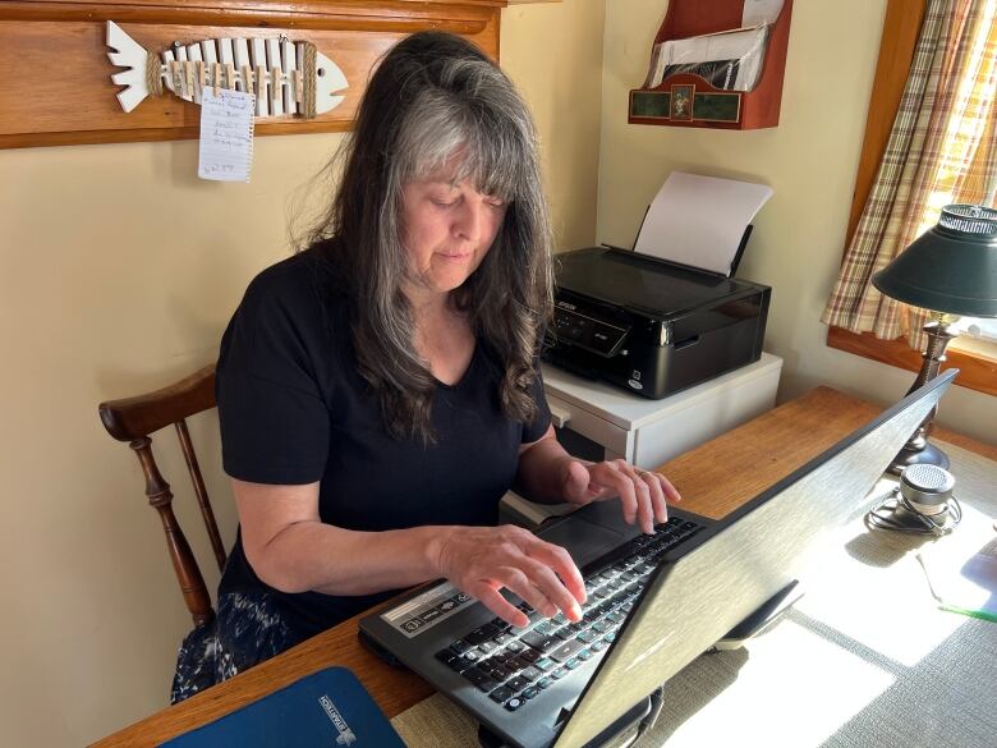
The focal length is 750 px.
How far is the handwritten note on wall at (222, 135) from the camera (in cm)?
132.2
